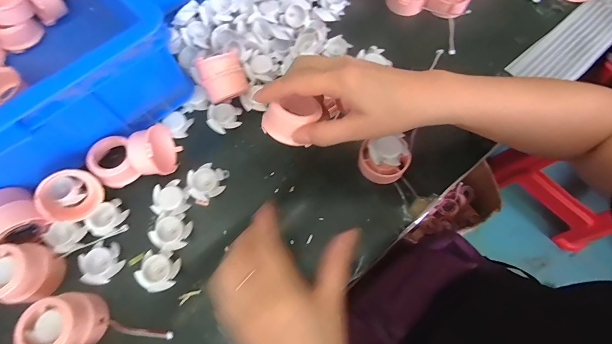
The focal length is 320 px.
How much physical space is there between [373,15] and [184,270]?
0.40 metres

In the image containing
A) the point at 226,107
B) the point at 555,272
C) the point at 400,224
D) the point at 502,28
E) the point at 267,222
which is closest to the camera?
the point at 267,222

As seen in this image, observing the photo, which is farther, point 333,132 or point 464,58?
point 464,58

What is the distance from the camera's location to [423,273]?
43.1 centimetres

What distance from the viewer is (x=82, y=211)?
0.34 m

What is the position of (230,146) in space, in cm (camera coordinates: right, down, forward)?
(-9.0, -3.1, 37.6)

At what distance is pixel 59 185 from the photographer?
339mm

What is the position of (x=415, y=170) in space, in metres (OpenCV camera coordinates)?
(0.124, -0.001, 0.358)

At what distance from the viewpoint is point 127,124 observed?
36.1 cm

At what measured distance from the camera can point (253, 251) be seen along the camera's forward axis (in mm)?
237

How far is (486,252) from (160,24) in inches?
44.69

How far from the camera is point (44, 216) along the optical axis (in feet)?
1.02

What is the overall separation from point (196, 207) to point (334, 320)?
0.656 feet

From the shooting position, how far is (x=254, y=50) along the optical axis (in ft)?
1.30

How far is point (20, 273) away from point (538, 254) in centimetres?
126.4

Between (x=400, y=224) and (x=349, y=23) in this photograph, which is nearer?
(x=400, y=224)

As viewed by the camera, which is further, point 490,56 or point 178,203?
point 490,56

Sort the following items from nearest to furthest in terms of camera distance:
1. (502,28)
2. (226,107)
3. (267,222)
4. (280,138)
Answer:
1. (267,222)
2. (280,138)
3. (226,107)
4. (502,28)

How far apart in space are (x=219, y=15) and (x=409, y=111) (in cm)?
29.0

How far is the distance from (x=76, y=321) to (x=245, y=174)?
0.20m

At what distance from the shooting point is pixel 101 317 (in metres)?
0.30

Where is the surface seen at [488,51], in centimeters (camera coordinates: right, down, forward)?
(24.2, -15.9, 41.7)

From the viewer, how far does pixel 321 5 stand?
1.447ft
